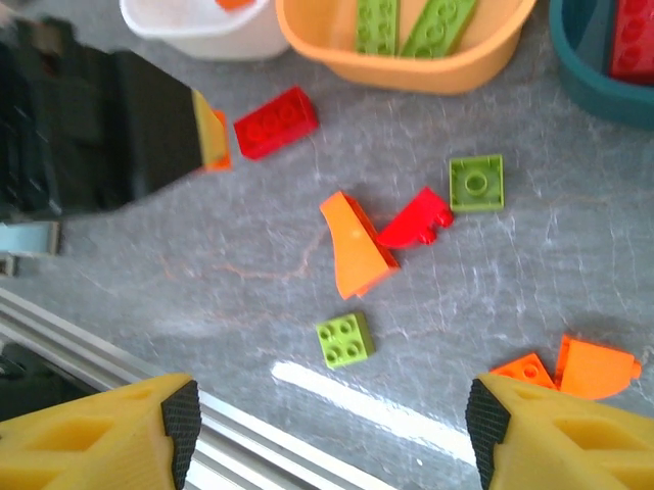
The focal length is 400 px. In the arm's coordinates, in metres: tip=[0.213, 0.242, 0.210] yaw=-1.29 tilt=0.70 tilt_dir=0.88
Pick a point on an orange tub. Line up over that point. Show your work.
Orange tub: at (409, 62)
Going straight down, the gripper lands at: (456, 321)
Offset right in the image ≈ -0.011 m
Offset up in the image ≈ 0.151 m
Image right, in the arm's axes = (cos(yaw), sin(yaw)) = (cos(-1.29), sin(-1.29)) = (0.277, -0.961)
Image up, in the arm's axes = (-sin(yaw), cos(yaw)) = (0.961, 0.277)
Move = offset right × image right + offset up × image up = -0.011 × (0.277, -0.961) + 0.151 × (0.961, 0.277) = (0.142, 0.052) m
New position = tip + move = (0.213, 0.242) + (0.142, 0.052) = (0.355, 0.294) m
Length of the move = √(0.142² + 0.052²) = 0.151 m
Lined up before moving (within 0.02 m)? 0.151 ≥ 0.02, so no
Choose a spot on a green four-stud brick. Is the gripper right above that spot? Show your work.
Green four-stud brick: at (343, 341)
Going straight down, the gripper lands at: (456, 321)
Offset right in the image ≈ -0.074 m
Offset up in the image ≈ -0.014 m
Image right, in the arm's axes = (cos(yaw), sin(yaw)) = (cos(-1.29), sin(-1.29)) = (0.277, -0.961)
Image up, in the arm's axes = (-sin(yaw), cos(yaw)) = (0.961, 0.277)
Move = offset right × image right + offset up × image up = -0.074 × (0.277, -0.961) + (-0.014) × (0.961, 0.277) = (-0.034, 0.067) m
New position = tip + move = (0.213, 0.242) + (-0.034, 0.067) = (0.179, 0.309) m
Length of the move = √((-0.034)² + 0.067²) = 0.075 m
Lined up (within 0.02 m)? 0.075 ≥ 0.02, so no
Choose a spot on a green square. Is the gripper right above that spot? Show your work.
Green square: at (476, 185)
Going straight down, the gripper lands at: (456, 321)
Offset right in the image ≈ 0.018 m
Offset up in the image ≈ 0.087 m
Image right, in the arm's axes = (cos(yaw), sin(yaw)) = (cos(-1.29), sin(-1.29)) = (0.277, -0.961)
Image up, in the arm's axes = (-sin(yaw), cos(yaw)) = (0.961, 0.277)
Move = offset right × image right + offset up × image up = 0.018 × (0.277, -0.961) + 0.087 × (0.961, 0.277) = (0.089, 0.007) m
New position = tip + move = (0.213, 0.242) + (0.089, 0.007) = (0.302, 0.249) m
Length of the move = √(0.089² + 0.007²) = 0.089 m
Lined up (within 0.02 m)? 0.089 ≥ 0.02, so no
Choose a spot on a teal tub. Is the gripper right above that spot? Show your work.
Teal tub: at (585, 77)
Going straight down, the gripper lands at: (456, 321)
Offset right in the image ≈ 0.074 m
Offset up in the image ≈ 0.124 m
Image right, in the arm's axes = (cos(yaw), sin(yaw)) = (cos(-1.29), sin(-1.29)) = (0.277, -0.961)
Image up, in the arm's axes = (-sin(yaw), cos(yaw)) = (0.961, 0.277)
Move = offset right × image right + offset up × image up = 0.074 × (0.277, -0.961) + 0.124 × (0.961, 0.277) = (0.140, -0.037) m
New position = tip + move = (0.213, 0.242) + (0.140, -0.037) = (0.353, 0.205) m
Length of the move = √(0.140² + (-0.037)²) = 0.145 m
Lined up (within 0.02 m)? 0.145 ≥ 0.02, so no
